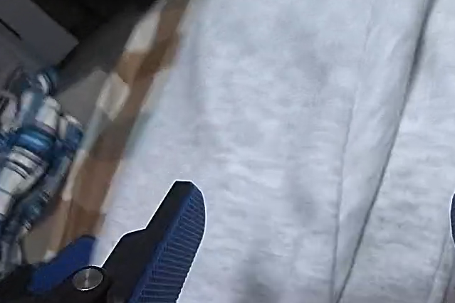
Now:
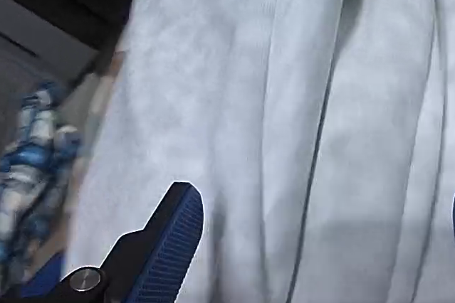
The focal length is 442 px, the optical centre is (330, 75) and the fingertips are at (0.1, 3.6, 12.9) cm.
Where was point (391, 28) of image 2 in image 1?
[447, 87]
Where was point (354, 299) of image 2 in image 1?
[399, 296]
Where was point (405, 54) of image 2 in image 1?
out of view
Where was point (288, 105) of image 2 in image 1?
[369, 139]
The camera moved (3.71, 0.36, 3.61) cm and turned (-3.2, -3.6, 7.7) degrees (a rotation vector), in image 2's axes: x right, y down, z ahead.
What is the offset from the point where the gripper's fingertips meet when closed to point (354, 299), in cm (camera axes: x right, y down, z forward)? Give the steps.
Match in image 1: (399, 296)
Lens distortion: too large to triangulate
Depth ≈ 11.7 cm
Right of the camera ≈ 0.7 cm
Down from the camera ≈ 6.5 cm
Offset = (right, down, depth) - fingertips = (0.7, 6.5, 11.7) - (0.1, 3.6, 12.9) = (0.6, 2.9, -1.2) cm
Between the fingers? no
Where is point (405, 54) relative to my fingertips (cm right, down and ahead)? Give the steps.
Match in image 1: out of view, so can't triangulate
Depth ≈ 14.7 cm
Right of the camera = (x - centre x) * depth / focal length = (405 - 330) * 14.7 / 442 = 2.5 cm
Down from the camera = (y - centre y) * depth / focal length = (54 - 75) * 14.7 / 442 = -0.7 cm
Offset = (right, down, depth) - fingertips = (2.5, -0.7, 14.7) - (0.1, 3.6, 12.9) = (2.4, -4.3, 1.8) cm
Between the fingers? no
